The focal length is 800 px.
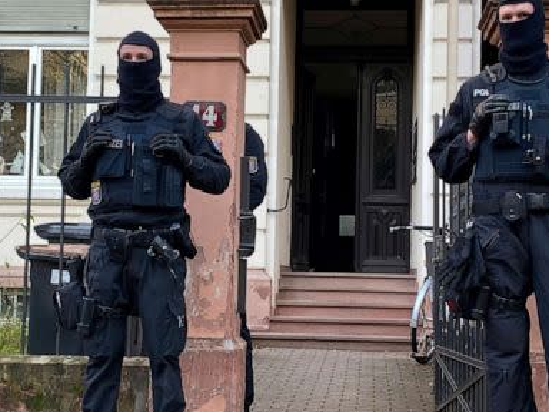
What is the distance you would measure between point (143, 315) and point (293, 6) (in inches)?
291

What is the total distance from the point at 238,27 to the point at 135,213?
153cm

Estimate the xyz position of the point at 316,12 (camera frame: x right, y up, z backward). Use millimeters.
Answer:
(595, 2735, -11308)

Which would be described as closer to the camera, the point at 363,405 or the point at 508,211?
the point at 508,211

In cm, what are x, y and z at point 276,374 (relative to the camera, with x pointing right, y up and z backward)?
(2, -157, -755)

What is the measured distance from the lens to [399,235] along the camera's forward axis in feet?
35.6

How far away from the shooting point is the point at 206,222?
490 centimetres

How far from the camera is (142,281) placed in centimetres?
402

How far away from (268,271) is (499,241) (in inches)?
232

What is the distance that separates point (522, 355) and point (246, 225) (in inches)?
85.7

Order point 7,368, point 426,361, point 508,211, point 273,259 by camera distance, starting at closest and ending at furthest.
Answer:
point 508,211 → point 7,368 → point 426,361 → point 273,259

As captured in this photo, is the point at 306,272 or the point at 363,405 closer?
the point at 363,405

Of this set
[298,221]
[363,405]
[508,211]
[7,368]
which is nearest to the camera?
[508,211]

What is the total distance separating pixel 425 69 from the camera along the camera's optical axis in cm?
958

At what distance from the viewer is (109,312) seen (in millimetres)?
4015

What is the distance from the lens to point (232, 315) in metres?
4.91

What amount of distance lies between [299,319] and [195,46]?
489 cm

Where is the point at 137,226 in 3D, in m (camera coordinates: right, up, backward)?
(-0.69, -0.10, -4.07)

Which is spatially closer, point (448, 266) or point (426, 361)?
point (448, 266)

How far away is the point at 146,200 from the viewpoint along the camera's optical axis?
13.2ft

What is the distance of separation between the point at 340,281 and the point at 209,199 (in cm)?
521

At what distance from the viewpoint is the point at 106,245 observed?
13.2 feet

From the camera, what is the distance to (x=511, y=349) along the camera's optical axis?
12.0 ft
